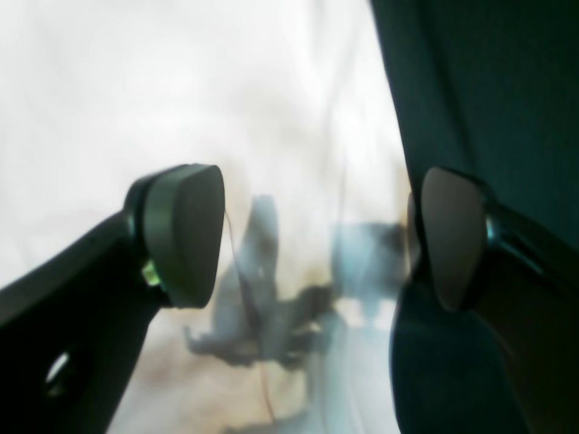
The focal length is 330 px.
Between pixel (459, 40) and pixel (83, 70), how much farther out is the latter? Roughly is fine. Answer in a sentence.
That's about 1 in.

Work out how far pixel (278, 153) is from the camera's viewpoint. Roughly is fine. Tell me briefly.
Close to 7 in.

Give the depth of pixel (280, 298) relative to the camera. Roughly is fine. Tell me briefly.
7 in from the camera.

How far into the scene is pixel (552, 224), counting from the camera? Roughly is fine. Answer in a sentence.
Its depth is about 7 in.

